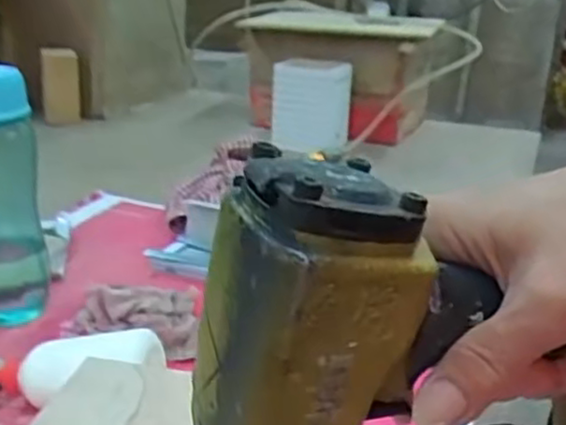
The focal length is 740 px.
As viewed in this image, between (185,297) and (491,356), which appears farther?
(185,297)

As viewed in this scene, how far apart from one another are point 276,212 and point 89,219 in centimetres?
79.3

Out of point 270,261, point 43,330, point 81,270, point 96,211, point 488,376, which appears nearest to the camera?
point 270,261

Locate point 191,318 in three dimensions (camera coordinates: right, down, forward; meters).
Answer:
(-0.085, 0.098, 0.683)

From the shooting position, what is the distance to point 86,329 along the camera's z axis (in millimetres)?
682

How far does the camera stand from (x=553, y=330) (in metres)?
0.240

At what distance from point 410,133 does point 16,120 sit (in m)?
0.984

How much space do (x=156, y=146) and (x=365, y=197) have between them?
48.42 inches

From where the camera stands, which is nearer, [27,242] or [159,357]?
[159,357]

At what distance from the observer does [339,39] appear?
1.346m

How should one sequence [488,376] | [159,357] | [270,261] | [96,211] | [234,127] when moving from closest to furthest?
[270,261] → [488,376] → [159,357] → [96,211] → [234,127]

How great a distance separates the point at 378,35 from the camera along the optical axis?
52.87 inches

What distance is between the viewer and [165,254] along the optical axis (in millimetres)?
824

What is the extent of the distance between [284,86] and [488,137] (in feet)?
1.587

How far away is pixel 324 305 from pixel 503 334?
0.069 meters

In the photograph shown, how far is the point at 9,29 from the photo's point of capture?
1398 mm

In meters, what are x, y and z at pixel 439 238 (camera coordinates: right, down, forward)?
(0.056, 0.009, 0.264)

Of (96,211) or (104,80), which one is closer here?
(96,211)

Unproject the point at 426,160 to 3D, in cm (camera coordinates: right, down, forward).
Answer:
(27.1, -9.8, 139.4)

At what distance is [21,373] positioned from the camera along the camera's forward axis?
1.872 ft

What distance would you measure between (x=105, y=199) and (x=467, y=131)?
0.820 m

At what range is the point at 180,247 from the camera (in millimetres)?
837

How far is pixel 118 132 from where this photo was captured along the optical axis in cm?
137.6
